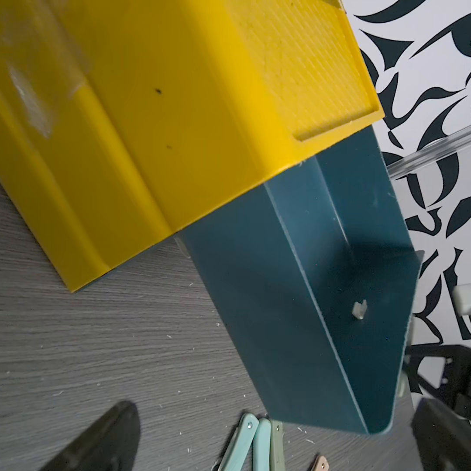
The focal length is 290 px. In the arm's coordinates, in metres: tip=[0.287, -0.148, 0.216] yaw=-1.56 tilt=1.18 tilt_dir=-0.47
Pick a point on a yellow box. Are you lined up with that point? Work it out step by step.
Yellow box: at (131, 110)
Where the gripper would land if lowered straight down: (66, 418)
Gap right in the image ≈ -0.058 m, after correcting for the viewing angle (in raw pixels, the point is right of the landing spot)
Gap up in the image ≈ 0.108 m
Image right, in the arm's axes = (cos(yaw), sin(yaw)) = (cos(-1.56), sin(-1.56)) = (0.011, -1.000)
Image up, in the arm's axes = (-sin(yaw), cos(yaw)) = (1.000, 0.011)
Move = gap right · image right + gap up · image up = -0.058 · (0.011, -1.000) + 0.108 · (1.000, 0.011) = (0.107, 0.059) m
New position = tip + move = (0.287, -0.148) + (0.107, 0.059) = (0.394, -0.089) m
Distance to move = √(0.107² + 0.059²) = 0.122 m
Lined up (within 0.02 m)? 0.122 ≥ 0.02, so no
